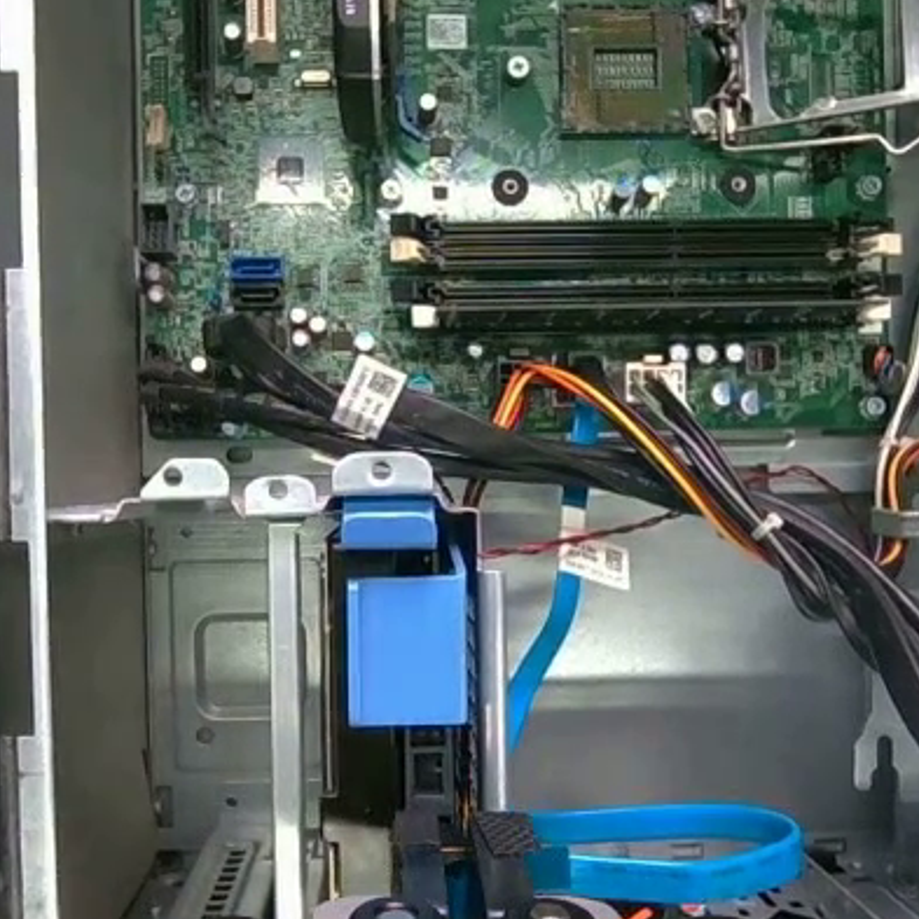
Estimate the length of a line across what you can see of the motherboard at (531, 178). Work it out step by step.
Real size ~ 24.5 cm
Edges: (141, 178), (887, 178)
Size in the image = 887 - 141 = 746 px
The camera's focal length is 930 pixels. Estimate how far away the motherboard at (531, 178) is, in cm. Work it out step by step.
Depth = focal length * real size / size in the image = 930 * 24.5 / 746 = 30.5 cm
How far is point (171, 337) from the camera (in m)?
0.299
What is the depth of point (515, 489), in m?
0.272
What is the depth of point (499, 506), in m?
0.275
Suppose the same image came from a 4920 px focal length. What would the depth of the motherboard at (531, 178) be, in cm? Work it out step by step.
Depth = focal length * real size / size in the image = 4920 * 24.5 / 746 = 161.6 cm
